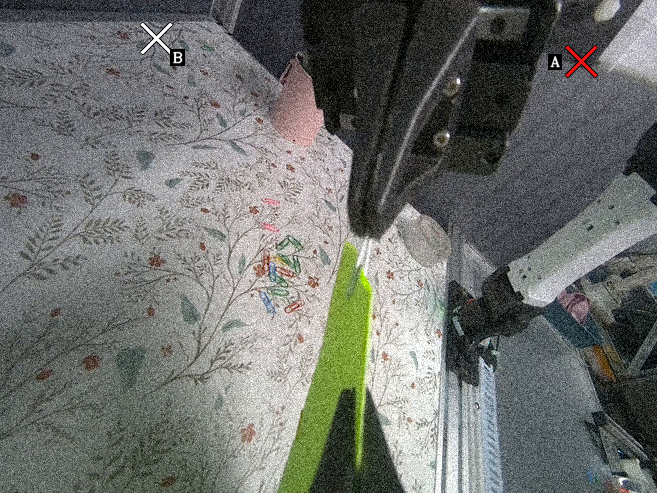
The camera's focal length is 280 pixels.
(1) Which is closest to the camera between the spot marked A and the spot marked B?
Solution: spot marked A
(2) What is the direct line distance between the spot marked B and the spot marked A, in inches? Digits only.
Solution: 23.0
